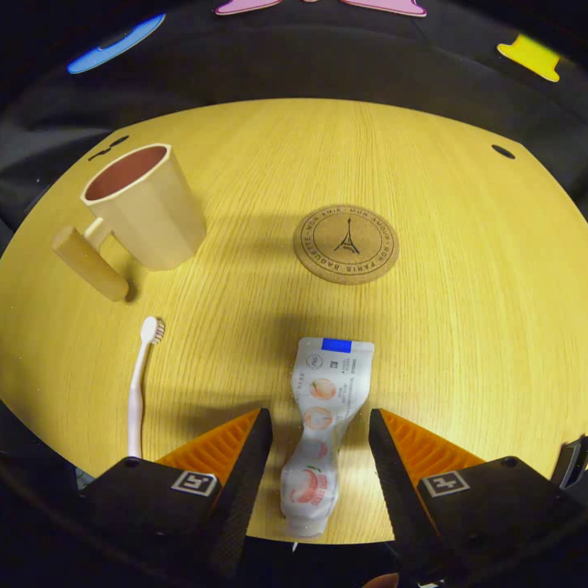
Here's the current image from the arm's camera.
[request] What's the minimum gripper opening that fits around the round cork coaster, in inches?
[reply] The breadth of the round cork coaster is about 3.9 inches.
[request] Pick the nearer of the white toothpaste tube and the round cork coaster.
[reply] Of the two, the white toothpaste tube and the round cork coaster, the one nearest the camera is the white toothpaste tube.
[request] Give the depth of the beige cup relative to the camera. Answer in inches.
[reply] The distance between the lens and the beige cup is 5.7 inches.
